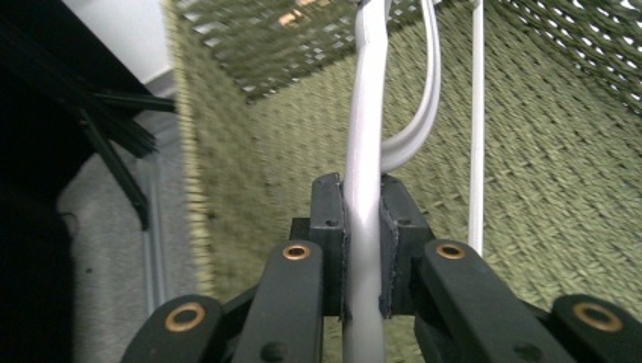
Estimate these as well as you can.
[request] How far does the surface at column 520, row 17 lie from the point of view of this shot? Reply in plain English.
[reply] Along the camera's viewing axis, the surface at column 520, row 17 is 27.4 cm out.
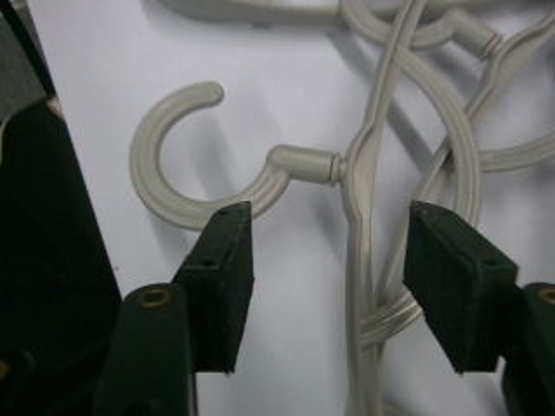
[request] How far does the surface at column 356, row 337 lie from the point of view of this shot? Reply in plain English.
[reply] Along the camera's viewing axis, the surface at column 356, row 337 is 14.1 cm out.
